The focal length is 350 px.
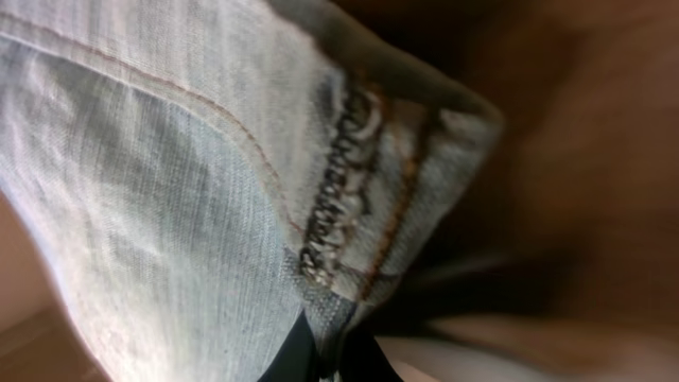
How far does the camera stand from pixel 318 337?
0.071 metres

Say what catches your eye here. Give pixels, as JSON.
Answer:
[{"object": "stitched hem", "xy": [340, 202]}]

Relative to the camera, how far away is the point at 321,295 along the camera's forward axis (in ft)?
0.274
